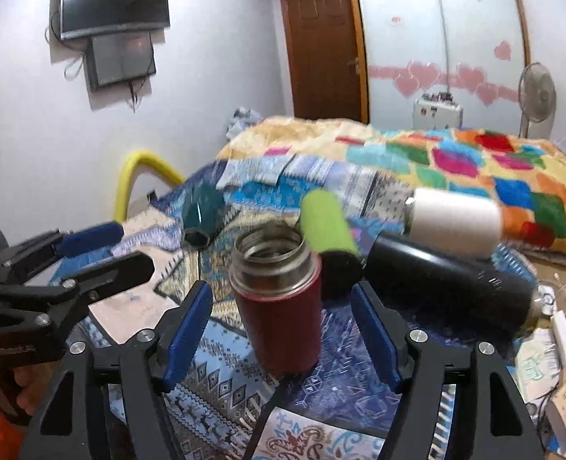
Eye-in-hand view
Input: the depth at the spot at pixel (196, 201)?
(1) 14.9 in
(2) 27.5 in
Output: (1) 14.9 in
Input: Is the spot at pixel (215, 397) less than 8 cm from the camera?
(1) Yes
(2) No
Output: (2) No
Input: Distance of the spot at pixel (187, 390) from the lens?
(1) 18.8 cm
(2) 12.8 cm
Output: (1) 18.8 cm
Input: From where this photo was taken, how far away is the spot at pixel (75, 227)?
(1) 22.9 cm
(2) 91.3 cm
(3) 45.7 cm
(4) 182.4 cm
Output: (2) 91.3 cm
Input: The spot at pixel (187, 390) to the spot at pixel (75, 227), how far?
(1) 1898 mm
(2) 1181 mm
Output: (2) 1181 mm
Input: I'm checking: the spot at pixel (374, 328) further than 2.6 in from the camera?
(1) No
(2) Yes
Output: (2) Yes
